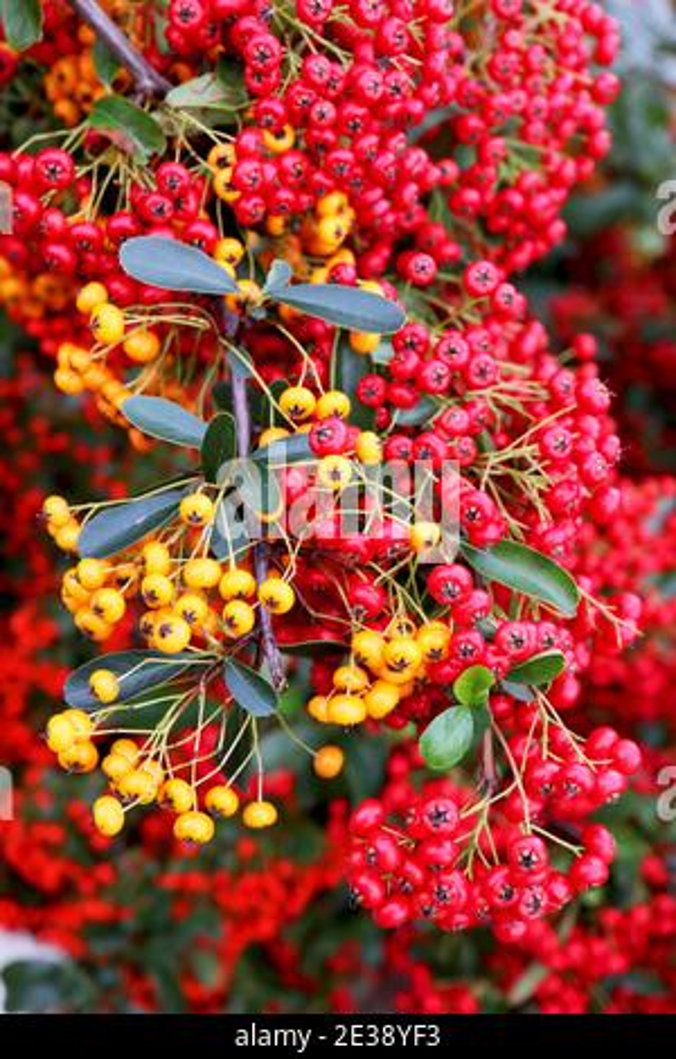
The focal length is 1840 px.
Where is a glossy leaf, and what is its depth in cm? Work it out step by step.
Pixel: (129, 674)
Endpoints: (64, 690), (203, 659)
Span in pixels = sqrt((203 - 64)^2 + (690 - 659)^2) = 142 px
Real span: about 3.0 cm
Distance = focal length * real span / span in pixels = 1840 * 3.0 / 142 = 38.9 cm
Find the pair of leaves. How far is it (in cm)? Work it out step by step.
Pixel: (278, 287)
Endpoints: (120, 253), (402, 321)
Span in pixels = sqrt((402 - 120)^2 + (321 - 253)^2) = 290 px
Real span: about 6.2 cm
Distance = focal length * real span / span in pixels = 1840 * 6.2 / 290 = 39.3 cm
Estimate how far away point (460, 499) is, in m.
0.40
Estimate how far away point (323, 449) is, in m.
0.38
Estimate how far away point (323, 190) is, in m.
0.43
